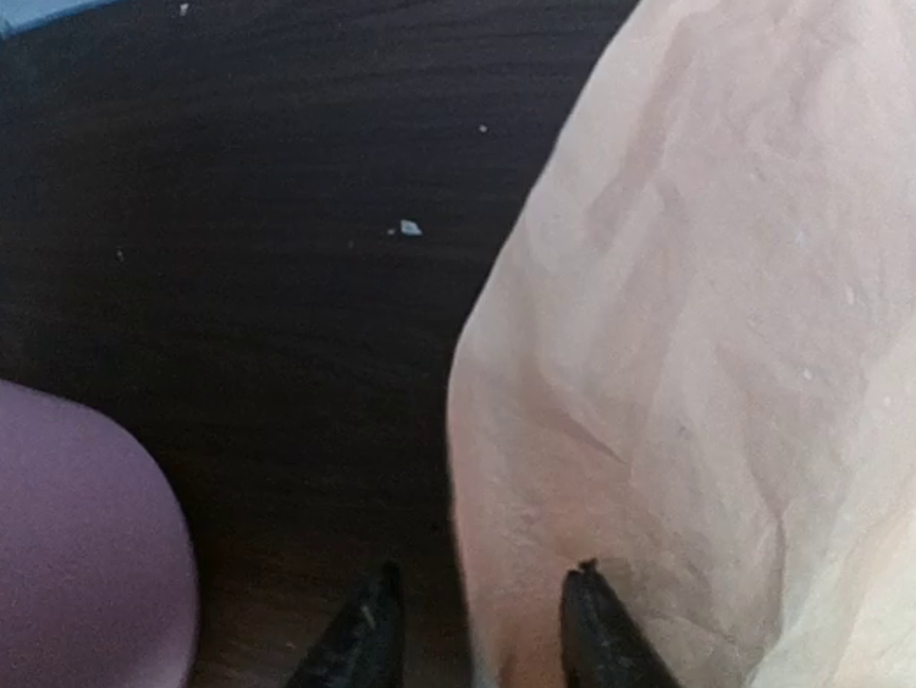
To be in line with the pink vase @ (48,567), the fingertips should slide 9.9 cm left.
